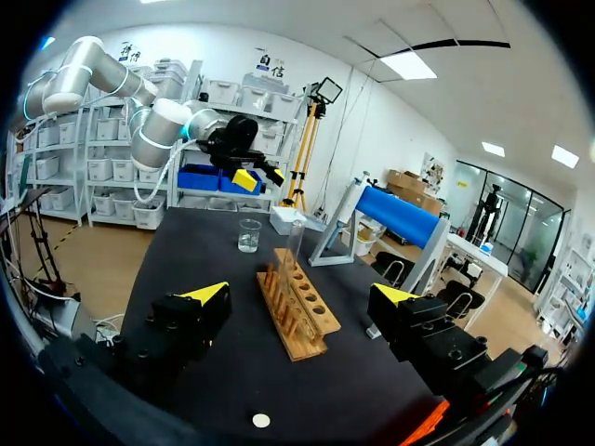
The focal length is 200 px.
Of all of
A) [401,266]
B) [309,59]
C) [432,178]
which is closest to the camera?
[401,266]

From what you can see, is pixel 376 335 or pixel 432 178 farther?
pixel 432 178

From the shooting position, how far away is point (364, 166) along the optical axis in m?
3.11

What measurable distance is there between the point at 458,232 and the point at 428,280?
5767 millimetres

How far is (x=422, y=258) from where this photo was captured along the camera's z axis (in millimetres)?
307

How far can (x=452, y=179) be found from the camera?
4.59 meters

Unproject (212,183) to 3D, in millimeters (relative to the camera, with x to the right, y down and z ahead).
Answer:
(-833, -313, 1684)

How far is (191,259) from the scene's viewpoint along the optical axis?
0.45 metres

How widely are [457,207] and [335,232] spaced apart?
233.51 inches

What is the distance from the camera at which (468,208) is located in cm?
407.0

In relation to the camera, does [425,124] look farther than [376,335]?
Yes

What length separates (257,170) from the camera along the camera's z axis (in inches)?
95.59

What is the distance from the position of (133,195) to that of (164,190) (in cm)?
40.3

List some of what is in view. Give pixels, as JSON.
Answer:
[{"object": "rack", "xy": [297, 305]}]

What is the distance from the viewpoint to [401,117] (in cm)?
303.3

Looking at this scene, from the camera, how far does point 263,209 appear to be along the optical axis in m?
2.53

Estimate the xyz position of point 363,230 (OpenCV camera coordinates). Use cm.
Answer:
(75.8, 17.1, 233.6)

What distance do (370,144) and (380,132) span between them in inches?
13.20
